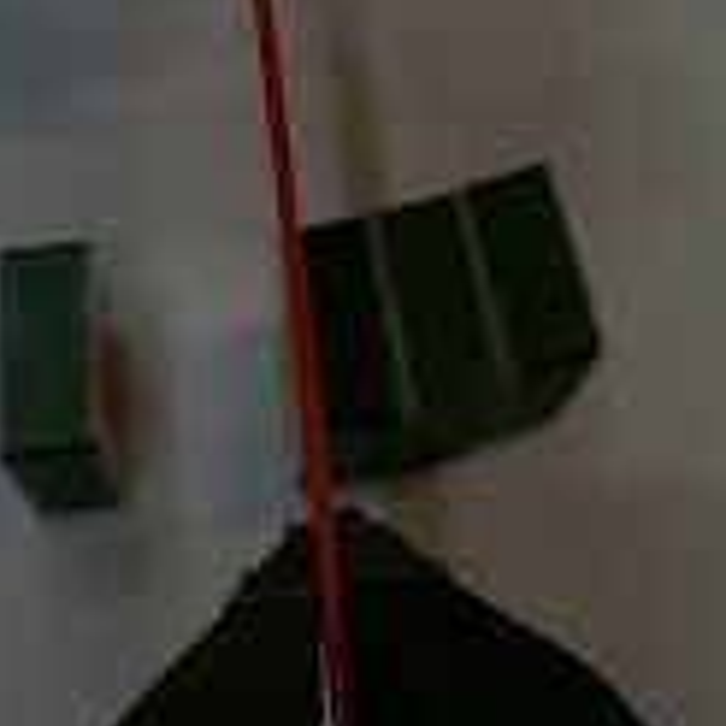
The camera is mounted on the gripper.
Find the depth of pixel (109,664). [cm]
~20.3 cm
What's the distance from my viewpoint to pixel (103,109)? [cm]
~24.1 cm
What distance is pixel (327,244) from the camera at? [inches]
~7.7 in
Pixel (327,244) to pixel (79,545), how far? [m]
~0.079 m
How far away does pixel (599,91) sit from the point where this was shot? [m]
~0.253 m
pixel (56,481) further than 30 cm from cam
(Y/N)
N
